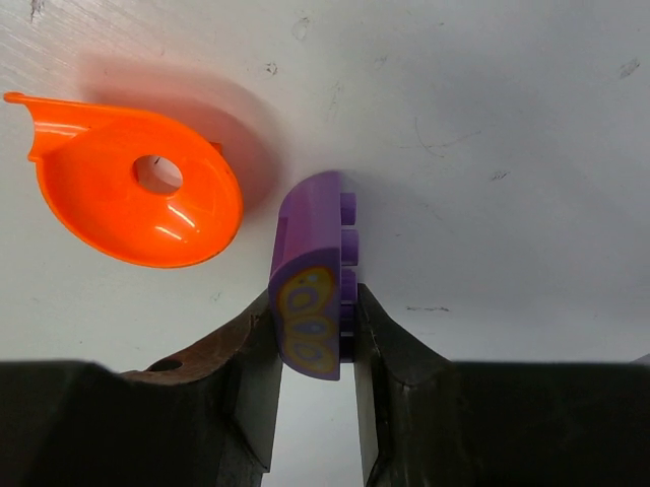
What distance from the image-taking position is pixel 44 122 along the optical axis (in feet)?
0.28

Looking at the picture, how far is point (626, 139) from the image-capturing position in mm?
112

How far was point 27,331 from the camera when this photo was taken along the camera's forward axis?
6.31 inches

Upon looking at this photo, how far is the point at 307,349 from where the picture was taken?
0.403ft

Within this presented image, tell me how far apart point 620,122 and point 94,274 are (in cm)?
17.2

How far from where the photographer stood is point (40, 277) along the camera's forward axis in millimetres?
140

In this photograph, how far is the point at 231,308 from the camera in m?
0.16

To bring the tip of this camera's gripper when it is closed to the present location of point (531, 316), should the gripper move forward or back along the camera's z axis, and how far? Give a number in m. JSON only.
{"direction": "forward", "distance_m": 0.019}

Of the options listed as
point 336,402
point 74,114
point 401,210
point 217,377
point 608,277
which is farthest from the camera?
point 336,402

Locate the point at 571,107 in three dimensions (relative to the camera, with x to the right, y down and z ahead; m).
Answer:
(0.063, -0.036, 0.105)

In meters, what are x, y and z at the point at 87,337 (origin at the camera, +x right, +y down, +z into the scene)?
(-0.102, 0.040, 0.165)

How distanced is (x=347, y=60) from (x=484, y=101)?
3.8 cm

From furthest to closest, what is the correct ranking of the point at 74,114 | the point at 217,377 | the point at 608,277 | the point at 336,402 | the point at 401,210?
the point at 336,402 → the point at 608,277 → the point at 401,210 → the point at 74,114 → the point at 217,377

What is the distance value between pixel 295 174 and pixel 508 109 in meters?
0.06

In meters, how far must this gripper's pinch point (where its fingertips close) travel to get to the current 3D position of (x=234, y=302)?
0.03

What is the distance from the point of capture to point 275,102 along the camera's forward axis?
101mm

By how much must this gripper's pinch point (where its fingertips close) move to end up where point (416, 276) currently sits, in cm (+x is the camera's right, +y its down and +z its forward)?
(3.6, -0.5, -0.1)

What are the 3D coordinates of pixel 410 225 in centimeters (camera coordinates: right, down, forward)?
(2.5, -0.5, 13.1)

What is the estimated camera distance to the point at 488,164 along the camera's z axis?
11.6cm

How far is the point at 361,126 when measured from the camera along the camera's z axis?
0.11 m

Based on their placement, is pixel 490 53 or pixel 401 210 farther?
pixel 401 210

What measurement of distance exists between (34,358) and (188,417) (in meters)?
0.17

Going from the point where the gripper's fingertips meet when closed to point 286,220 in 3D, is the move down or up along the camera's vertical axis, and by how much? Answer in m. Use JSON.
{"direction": "up", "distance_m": 0.024}

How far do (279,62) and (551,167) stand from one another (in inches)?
3.30

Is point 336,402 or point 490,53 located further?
point 336,402

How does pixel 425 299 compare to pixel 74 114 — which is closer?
pixel 74 114
